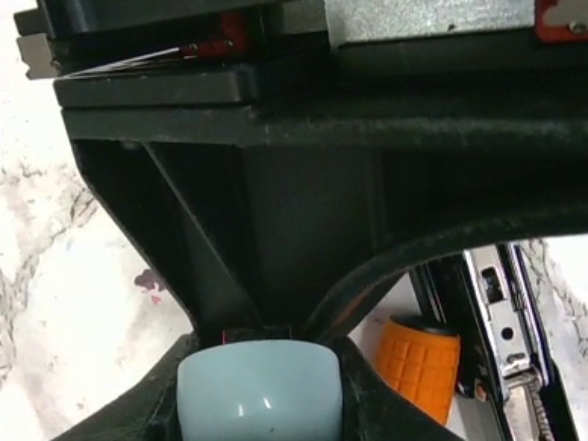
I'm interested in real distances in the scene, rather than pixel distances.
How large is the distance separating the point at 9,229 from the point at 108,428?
0.131 metres

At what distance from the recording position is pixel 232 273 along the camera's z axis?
115mm

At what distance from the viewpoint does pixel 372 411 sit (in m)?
0.091

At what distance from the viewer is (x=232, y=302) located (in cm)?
12.8

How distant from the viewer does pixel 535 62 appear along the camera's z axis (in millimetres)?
69

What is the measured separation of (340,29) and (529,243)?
0.153 metres

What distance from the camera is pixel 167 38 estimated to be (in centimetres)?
10.4

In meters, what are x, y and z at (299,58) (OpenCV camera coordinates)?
(0.001, -0.022, 0.085)

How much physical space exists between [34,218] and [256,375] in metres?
0.132

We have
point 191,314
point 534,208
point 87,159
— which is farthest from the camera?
point 191,314

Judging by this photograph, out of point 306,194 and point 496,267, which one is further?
point 496,267

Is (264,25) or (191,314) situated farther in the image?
(191,314)

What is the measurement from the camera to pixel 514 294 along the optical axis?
0.181m

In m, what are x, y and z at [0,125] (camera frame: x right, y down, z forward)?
(-0.097, -0.031, 0.199)

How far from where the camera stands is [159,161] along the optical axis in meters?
0.100

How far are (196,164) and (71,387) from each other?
0.123 metres

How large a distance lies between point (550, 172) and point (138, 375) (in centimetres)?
16.2

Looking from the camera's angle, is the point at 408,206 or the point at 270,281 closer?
the point at 408,206

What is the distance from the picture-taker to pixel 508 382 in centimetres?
17.9

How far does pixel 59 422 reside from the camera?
7.52 inches

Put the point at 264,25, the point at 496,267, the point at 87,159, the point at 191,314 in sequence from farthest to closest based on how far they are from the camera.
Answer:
the point at 496,267, the point at 191,314, the point at 87,159, the point at 264,25

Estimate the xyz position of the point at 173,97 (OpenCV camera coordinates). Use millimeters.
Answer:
(-17, -17, 87)
